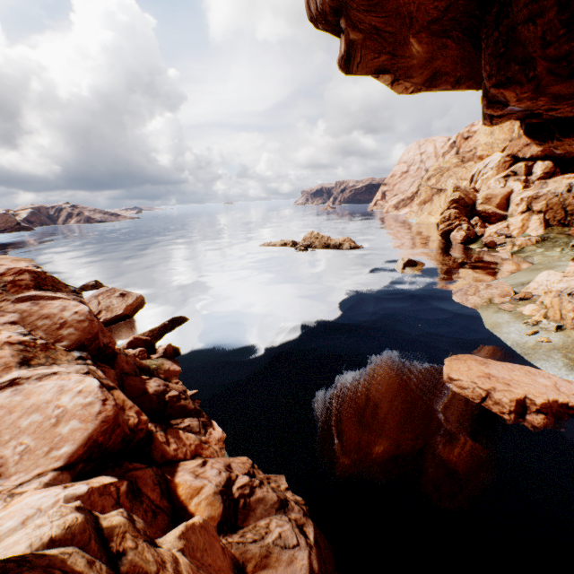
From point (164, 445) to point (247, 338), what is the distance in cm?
974

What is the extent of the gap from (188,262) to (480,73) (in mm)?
35764

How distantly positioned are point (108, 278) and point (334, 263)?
89.2ft

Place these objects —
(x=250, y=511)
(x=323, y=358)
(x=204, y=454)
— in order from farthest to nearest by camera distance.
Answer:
(x=323, y=358)
(x=204, y=454)
(x=250, y=511)

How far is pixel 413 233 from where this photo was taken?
54.7 m

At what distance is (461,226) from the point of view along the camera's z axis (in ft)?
137

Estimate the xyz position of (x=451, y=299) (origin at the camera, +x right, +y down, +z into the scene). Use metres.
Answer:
(12.71, 0.94, 22.17)

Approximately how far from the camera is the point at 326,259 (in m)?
37.5

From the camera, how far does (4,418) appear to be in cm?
548

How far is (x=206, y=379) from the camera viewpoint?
13.9 metres

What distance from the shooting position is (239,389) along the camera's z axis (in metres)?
13.1

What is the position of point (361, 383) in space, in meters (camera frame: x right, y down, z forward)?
(3.41, 4.39, 13.05)

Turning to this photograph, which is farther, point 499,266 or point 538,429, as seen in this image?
point 499,266

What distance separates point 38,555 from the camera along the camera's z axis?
2.10m

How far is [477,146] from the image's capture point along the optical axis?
247 ft

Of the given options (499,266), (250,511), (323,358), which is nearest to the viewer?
(250,511)

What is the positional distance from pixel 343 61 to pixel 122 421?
27.5 metres

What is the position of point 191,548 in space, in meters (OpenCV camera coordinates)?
(-1.34, 3.66, 4.02)

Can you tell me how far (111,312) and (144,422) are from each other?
51.1 feet

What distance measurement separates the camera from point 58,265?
43.4m

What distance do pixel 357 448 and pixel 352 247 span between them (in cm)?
3563

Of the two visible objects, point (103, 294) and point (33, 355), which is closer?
point (33, 355)

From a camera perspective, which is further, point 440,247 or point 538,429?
point 440,247
